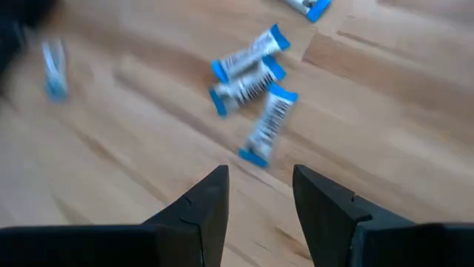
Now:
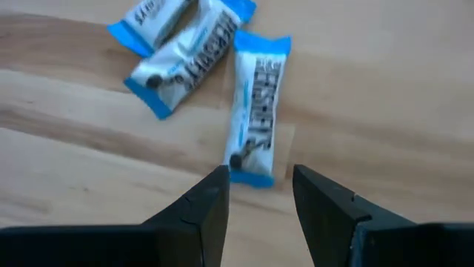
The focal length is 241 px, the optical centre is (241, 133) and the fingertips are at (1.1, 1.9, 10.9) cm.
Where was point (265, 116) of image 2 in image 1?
[274, 128]
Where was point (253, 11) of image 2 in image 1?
[284, 76]
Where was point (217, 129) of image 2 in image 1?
[247, 130]
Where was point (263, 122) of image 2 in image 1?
[271, 131]
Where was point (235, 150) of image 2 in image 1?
[252, 141]
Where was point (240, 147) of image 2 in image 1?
[255, 140]
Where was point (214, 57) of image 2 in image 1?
[257, 93]
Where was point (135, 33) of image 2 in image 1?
[222, 69]
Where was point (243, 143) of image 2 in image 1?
[257, 139]
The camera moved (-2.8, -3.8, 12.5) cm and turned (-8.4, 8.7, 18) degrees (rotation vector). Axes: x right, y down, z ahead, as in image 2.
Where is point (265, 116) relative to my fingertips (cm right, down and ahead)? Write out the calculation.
In image 1: (274, 128)
Lens distortion: small
Corrected for the turn = (274, 128) rotated by (8.4, -8.7, -18) degrees = (229, 89)
Parallax in x = 229 − 265 = -36 px
Pixels from centre = 229 − 241 = -12 px
Depth = (focal length × move right − pixels from centre × move ahead) / parallax = (241 × (-2.8) − (-12) × 12.5) / (-36) = (-674.8 − (-150)) / (-36) = -524.8 / (-36) = 14.6 cm
Right of the camera = (x − centre x) × depth / focal length = (265 − 241) × 14.6 / 241 = 1.5 cm
Down from the camera = (y − centre y) × depth / focal length = (116 − 133) × 14.6 / 241 = -1.0 cm
From the fingertips = (right, down, depth) − fingertips = (1.5, -1.0, 14.6) − (1.1, 1.9, 10.9) = (0.4, -2.9, 3.7) cm
Is that point where the fingertips would close? no
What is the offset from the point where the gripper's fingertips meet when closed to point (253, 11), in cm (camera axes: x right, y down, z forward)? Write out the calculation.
In image 1: (284, 76)
Lens distortion: small
Corrected for the turn = (284, 76) rotated by (8.4, -8.7, -18) degrees = (223, 33)
Parallax in x = 223 − 253 = -30 px
Pixels from centre = 223 − 241 = -18 px
Depth = (focal length × move right − pixels from centre × move ahead) / parallax = (241 × (-2.8) − (-18) × 12.5) / (-30) = (-674.8 − (-225)) / (-30) = -449.8 / (-30) = 15.0 cm
Right of the camera = (x − centre x) × depth / focal length = (253 − 241) × 15.0 / 241 = 0.7 cm
Down from the camera = (y − centre y) × depth / focal length = (11 − 133) × 15.0 / 241 = -7.6 cm
From the fingertips = (right, down, depth) − fingertips = (0.7, -7.6, 15.0) − (1.1, 1.9, 10.9) = (-0.4, -9.5, 4.1) cm
Is that point where the fingertips would close? no
